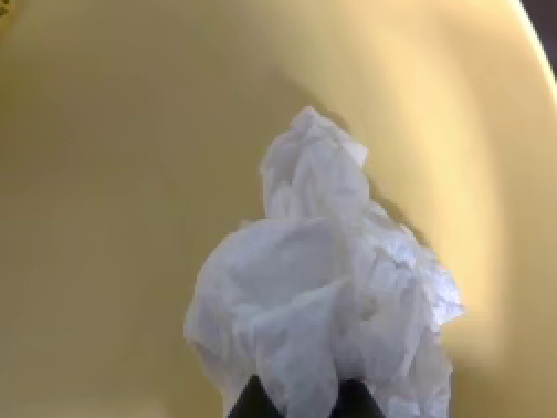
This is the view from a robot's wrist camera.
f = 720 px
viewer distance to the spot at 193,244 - 0.123m.
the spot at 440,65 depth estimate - 0.120m.
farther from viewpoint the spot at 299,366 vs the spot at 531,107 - The spot at 531,107.
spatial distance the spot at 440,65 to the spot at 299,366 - 0.059m.
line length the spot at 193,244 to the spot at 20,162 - 0.032m.
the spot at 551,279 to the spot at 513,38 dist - 0.040m.
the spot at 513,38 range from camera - 0.114m.
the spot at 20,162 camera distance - 0.121m.
